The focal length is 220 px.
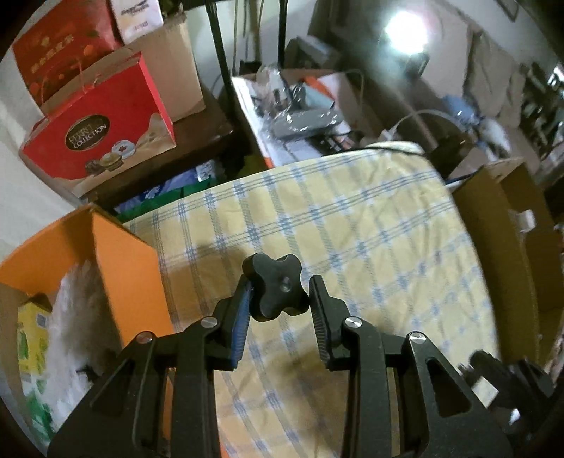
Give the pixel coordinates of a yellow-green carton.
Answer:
(32, 338)

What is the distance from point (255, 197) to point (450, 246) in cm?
22.2

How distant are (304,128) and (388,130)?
0.234 metres

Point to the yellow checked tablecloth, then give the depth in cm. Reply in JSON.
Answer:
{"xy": [353, 226], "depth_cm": 19.0}

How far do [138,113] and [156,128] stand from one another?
0.060 meters

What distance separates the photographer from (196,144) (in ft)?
1.457

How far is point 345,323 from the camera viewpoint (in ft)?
0.247

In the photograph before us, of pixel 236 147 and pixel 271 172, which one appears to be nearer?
pixel 271 172

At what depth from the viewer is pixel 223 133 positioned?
459 mm

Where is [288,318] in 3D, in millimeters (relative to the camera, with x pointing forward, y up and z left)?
(160, -71, -8)

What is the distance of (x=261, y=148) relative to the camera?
0.378 metres

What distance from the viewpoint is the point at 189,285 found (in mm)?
164

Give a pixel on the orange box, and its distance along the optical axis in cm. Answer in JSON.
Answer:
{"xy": [120, 261], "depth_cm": 10.6}

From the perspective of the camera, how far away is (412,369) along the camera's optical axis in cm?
5.1

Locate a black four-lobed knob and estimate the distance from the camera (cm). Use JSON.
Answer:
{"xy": [277, 291], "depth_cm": 10.9}

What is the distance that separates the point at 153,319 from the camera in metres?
0.124

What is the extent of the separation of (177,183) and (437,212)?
0.555 meters

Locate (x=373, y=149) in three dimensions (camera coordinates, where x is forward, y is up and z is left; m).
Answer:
(0.224, 0.093, -0.111)

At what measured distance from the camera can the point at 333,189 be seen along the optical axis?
0.202 metres

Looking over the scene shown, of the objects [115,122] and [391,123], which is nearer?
[115,122]

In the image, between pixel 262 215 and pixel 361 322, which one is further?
pixel 262 215
